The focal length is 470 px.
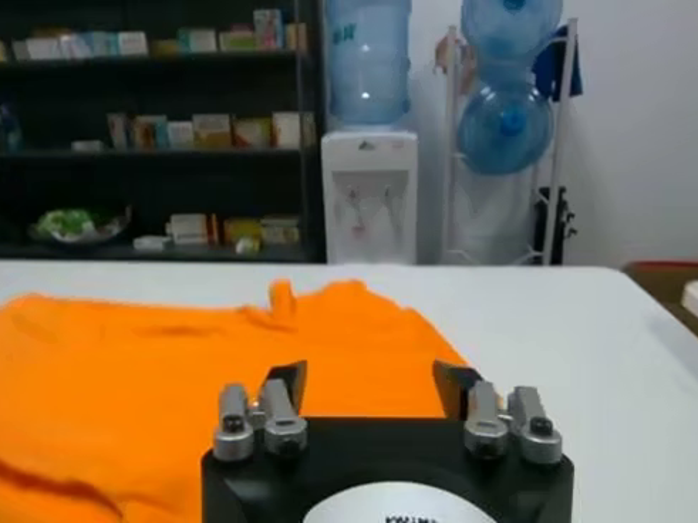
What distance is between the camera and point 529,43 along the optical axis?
1.317 m

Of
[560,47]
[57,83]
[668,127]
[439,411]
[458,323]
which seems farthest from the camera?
[57,83]

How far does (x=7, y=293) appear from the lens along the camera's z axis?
0.523 m

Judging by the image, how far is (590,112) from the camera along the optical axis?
1674 millimetres

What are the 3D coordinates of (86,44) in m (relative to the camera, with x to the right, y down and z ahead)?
(-0.938, -0.772, 1.649)

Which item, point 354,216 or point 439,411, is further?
point 354,216

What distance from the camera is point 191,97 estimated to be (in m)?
1.815

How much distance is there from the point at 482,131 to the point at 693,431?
1174 millimetres

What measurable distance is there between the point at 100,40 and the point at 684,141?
2.131 m

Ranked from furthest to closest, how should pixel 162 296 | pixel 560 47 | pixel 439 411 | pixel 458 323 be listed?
pixel 560 47
pixel 162 296
pixel 458 323
pixel 439 411

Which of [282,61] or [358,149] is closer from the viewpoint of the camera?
[358,149]

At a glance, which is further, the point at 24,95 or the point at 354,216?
the point at 24,95

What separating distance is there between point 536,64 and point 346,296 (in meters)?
1.234

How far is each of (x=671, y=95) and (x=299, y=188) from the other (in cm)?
138.2

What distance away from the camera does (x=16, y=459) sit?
0.943 feet

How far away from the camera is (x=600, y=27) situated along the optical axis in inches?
61.78

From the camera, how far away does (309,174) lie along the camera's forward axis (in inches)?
66.07

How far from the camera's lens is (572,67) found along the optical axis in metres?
1.366

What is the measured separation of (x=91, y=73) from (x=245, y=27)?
2.173 feet

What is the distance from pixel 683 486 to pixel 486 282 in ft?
0.899

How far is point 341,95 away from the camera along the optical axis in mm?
1486

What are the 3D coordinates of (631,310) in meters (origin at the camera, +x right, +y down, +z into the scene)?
(0.269, 0.047, 0.439)

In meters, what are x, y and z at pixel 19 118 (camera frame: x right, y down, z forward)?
(-1.359, -0.588, 1.904)
